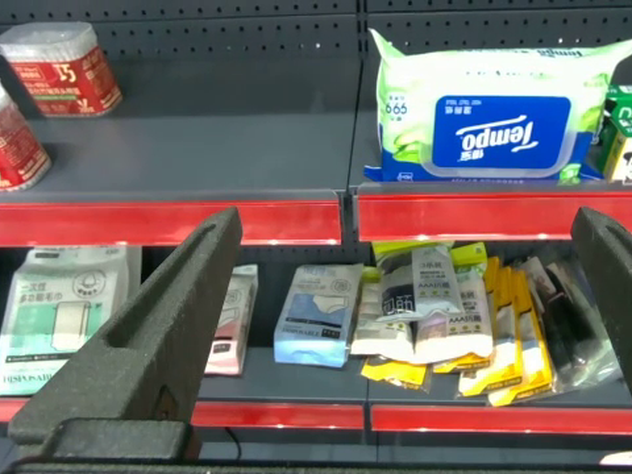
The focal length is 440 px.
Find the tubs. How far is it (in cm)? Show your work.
Pixel: (57, 66)
Edge pixels: (24, 85), (102, 51)
Span in pixels = √((102 - 24)² + (85 - 51)²) = 85 px
Real span ≈ 8.7 cm
Depth = focal length · real span / span in pixels = 440 · 8.7 / 85 = 45.0 cm
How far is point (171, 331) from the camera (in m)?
0.087
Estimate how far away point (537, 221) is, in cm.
34.5
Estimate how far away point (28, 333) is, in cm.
70.3
